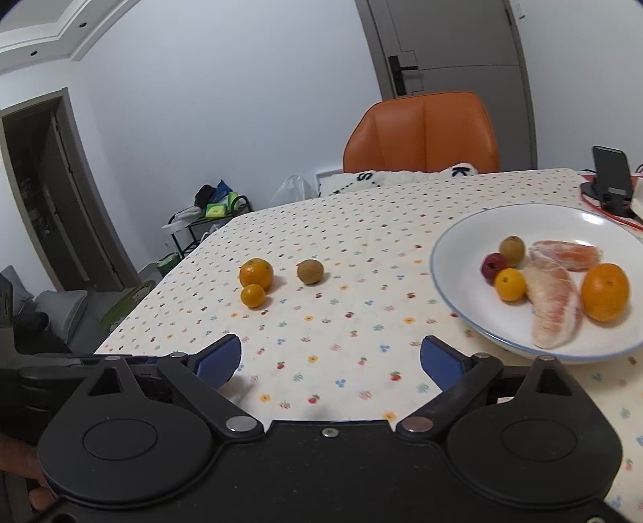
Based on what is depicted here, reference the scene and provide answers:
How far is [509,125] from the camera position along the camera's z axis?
4.479 feet

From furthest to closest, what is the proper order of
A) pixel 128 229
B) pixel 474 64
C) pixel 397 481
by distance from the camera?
1. pixel 128 229
2. pixel 474 64
3. pixel 397 481

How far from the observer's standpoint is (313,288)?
1.003 ft

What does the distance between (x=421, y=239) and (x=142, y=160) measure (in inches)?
95.30

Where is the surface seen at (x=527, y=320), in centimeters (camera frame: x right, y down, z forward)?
(14.3, 4.0, 18.2)

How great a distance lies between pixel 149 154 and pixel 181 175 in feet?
1.193

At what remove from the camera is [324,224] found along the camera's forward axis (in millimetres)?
451

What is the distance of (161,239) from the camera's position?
2.333 meters

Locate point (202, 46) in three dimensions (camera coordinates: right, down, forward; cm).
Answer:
(-83.2, -142.8, 143.2)

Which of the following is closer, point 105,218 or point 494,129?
point 494,129

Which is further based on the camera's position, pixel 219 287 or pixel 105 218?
pixel 105 218

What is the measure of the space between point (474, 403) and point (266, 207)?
202.0 centimetres

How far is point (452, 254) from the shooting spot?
0.784 feet

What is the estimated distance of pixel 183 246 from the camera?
6.960ft

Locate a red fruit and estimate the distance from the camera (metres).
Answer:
(494, 265), 0.218 metres

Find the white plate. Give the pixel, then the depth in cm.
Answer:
(454, 249), 24.4 cm

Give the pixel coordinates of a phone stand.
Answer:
[611, 176]

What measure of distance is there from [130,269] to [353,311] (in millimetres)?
2820

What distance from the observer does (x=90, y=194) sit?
1982 millimetres

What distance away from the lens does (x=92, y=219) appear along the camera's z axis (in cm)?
211.4
